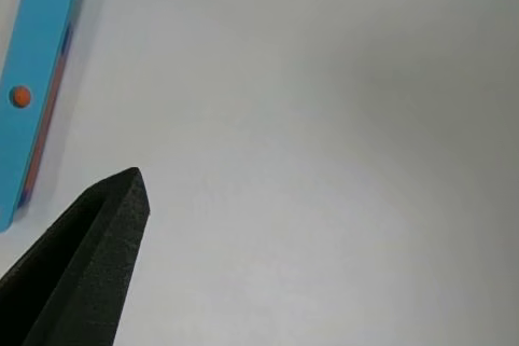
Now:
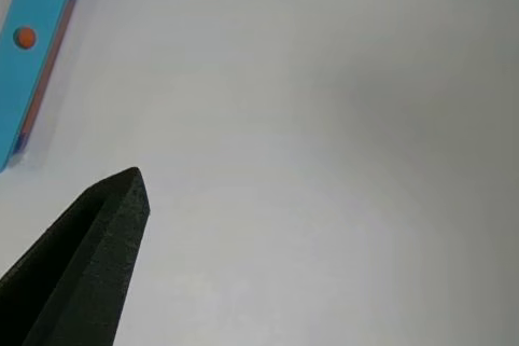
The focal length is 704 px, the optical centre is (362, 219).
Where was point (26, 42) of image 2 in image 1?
[22, 101]
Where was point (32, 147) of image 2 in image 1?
[36, 201]
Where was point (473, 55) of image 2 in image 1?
[462, 79]
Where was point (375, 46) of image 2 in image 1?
[364, 78]
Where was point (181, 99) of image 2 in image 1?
[177, 144]
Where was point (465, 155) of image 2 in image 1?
[462, 179]
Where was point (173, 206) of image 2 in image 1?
[177, 250]
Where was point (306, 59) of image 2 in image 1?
[296, 96]
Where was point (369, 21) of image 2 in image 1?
[356, 53]
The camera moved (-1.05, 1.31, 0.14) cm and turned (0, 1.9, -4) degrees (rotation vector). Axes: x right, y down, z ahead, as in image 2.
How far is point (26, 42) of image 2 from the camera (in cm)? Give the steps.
Match in image 1: (22, 101)
Lens distortion: small
With the camera's turn undone = (22, 101) rotated by (0, -1.9, 4) degrees = (2, 74)
Shift in y = 74 - 42 = 32 px
Pixels from centre = 74 - 219 = -145 px
Depth = (focal length * move down - pixels from centre * move ahead) / shift = (704 * 1.31 - (-145) * 0.14) / 32 = (922.24 - (-20.3)) / 32 = 942.54 / 32 = 29.5 cm
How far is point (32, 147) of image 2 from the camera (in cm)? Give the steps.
Match in image 1: (36, 201)
Lens distortion: small
With the camera's turn undone = (36, 201) rotated by (0, -1.9, 4) degrees = (9, 177)
Shift in y = 177 - 147 = 30 px
Pixels from centre = 177 - 219 = -42 px
Depth = (focal length * move down - pixels from centre * move ahead) / shift = (704 * 1.31 - (-42) * 0.14) / 30 = (922.24 - (-5.88)) / 30 = 928.12 / 30 = 30.9 cm
